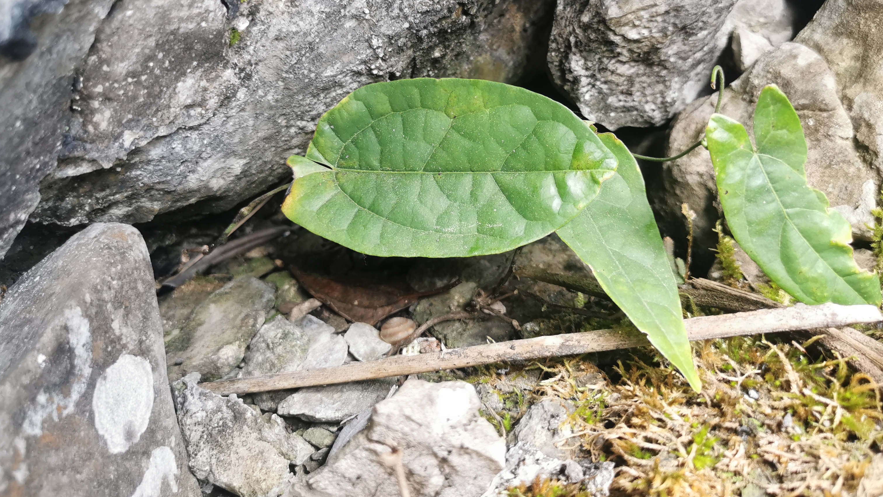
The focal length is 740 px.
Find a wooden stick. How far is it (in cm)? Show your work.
Location: (553, 346)
Edges: (208, 389), (876, 309)
Span in pixels = √((876 − 208)² + (389 − 309)²) = 673 px
Actual span ≈ 16.7 cm
Distance = focal length × actual span / span in pixels = 740 × 16.7 / 673 = 18.4 cm
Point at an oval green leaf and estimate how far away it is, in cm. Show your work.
Location: (444, 170)
Edges: (295, 180), (613, 158)
Span in pixels = √((613 − 295)² + (180 − 158)²) = 319 px
Actual span ≈ 7.7 cm
Distance = focal length × actual span / span in pixels = 740 × 7.7 / 319 = 17.9 cm
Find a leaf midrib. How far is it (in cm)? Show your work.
Location: (793, 225)
Edges: (756, 149), (861, 300)
Span in pixels = √((861 − 756)² + (300 − 149)²) = 184 px
Actual span ≈ 4.6 cm
Distance = focal length × actual span / span in pixels = 740 × 4.6 / 184 = 18.5 cm
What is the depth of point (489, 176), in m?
0.177
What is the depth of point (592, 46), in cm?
21.5
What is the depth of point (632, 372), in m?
0.184
